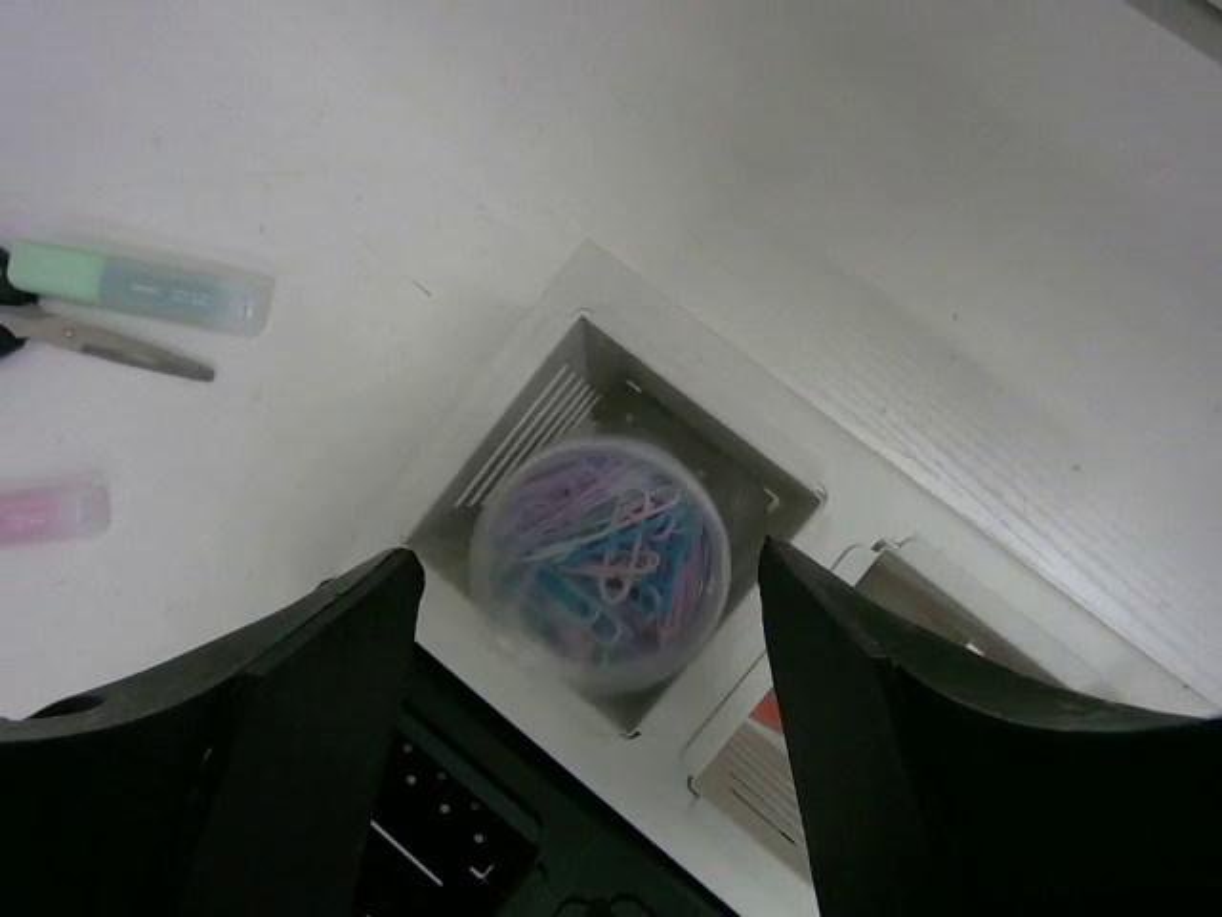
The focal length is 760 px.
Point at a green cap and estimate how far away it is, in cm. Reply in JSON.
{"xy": [44, 268], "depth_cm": 33.1}
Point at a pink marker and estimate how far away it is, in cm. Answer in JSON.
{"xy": [62, 511], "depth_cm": 33.3}
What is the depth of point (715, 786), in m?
0.18
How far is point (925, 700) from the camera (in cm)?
7.3
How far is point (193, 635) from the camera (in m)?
0.33
